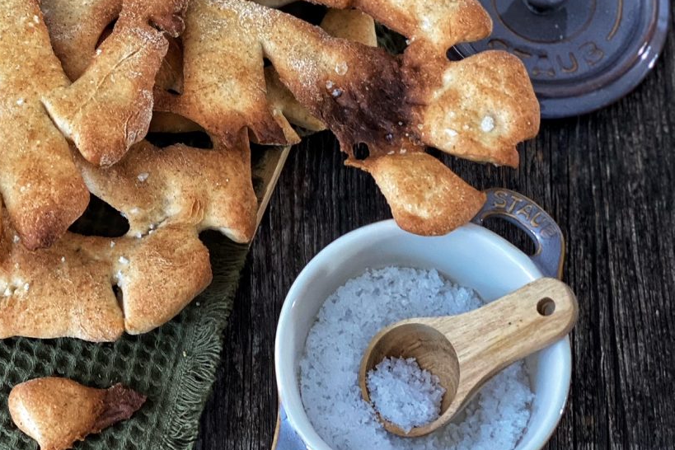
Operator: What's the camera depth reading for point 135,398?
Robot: 0.53 m
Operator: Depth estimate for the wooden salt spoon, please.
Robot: 0.51 m
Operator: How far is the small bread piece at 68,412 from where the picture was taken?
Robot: 0.52 m
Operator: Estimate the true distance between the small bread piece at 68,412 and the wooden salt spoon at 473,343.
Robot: 0.15 m
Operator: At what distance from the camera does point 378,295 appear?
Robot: 0.55 m
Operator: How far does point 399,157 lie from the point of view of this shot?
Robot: 0.51 m
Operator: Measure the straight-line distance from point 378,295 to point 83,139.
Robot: 0.13 m
